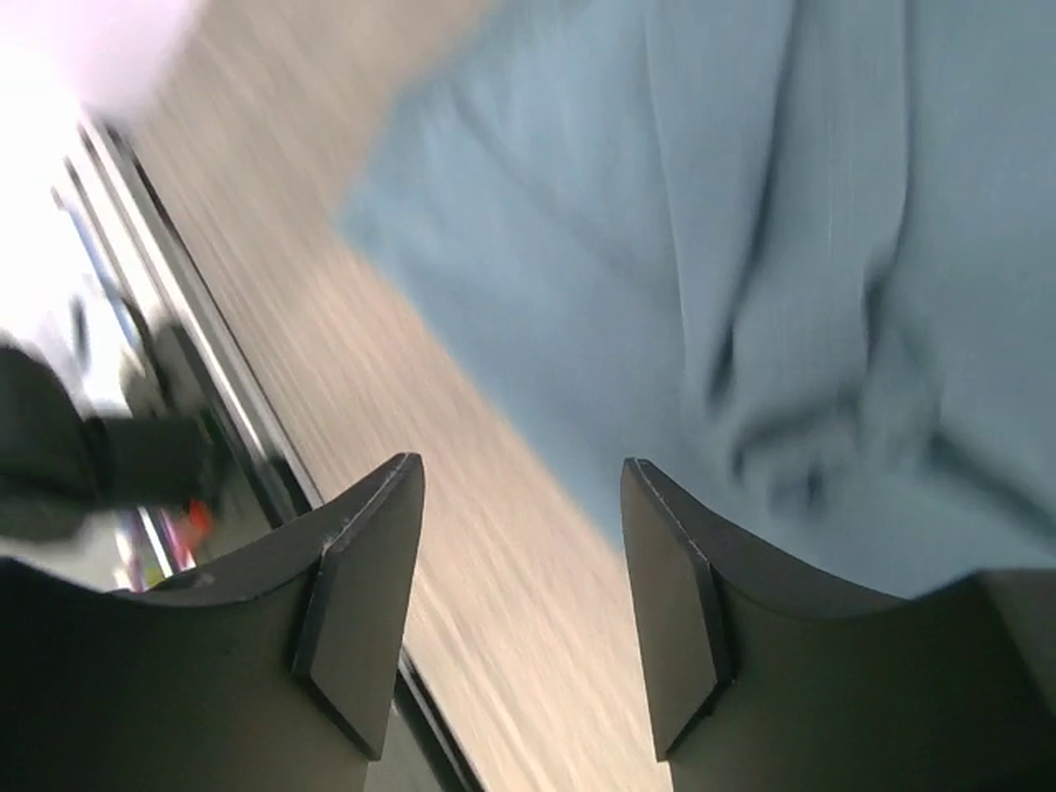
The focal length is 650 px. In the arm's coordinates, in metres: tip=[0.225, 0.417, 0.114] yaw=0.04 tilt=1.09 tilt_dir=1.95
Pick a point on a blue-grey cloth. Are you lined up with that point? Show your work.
Blue-grey cloth: at (731, 243)
Going straight down, the gripper lands at: (670, 473)
Error right in the image: about 0.025 m
Error up in the image: about 0.079 m
Image right, in the arm's axes = (cos(yaw), sin(yaw)) = (cos(0.04), sin(0.04)) = (0.999, 0.040)
Image up, in the arm's axes = (-sin(yaw), cos(yaw)) = (-0.040, 0.999)
Move = error right * image right + error up * image up = 0.025 * (0.999, 0.040) + 0.079 * (-0.040, 0.999) = (0.022, 0.080) m
Target = tip + move = (0.225, 0.417) + (0.022, 0.080) = (0.247, 0.497) m
Distance to move = sqrt(0.022^2 + 0.080^2) = 0.083 m
Lined up (within 0.02 m)? 0.083 >= 0.02, so no
